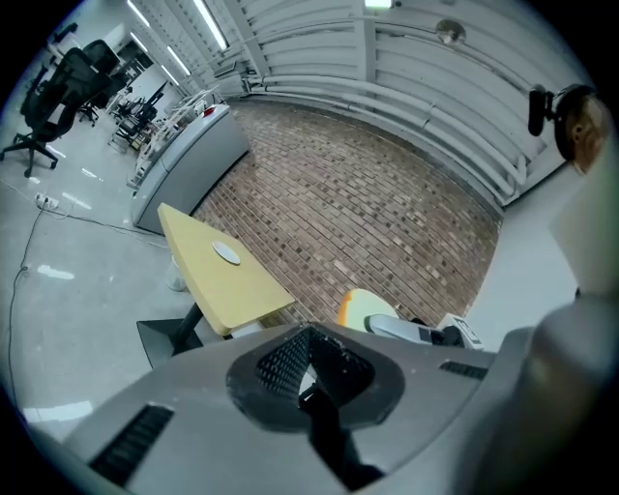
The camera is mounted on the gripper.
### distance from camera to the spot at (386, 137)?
~1262 mm

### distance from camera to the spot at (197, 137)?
~1015 mm

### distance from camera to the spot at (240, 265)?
~692 mm

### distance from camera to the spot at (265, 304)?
~562 mm

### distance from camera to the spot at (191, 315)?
~639 mm

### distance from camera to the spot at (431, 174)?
~1062 mm

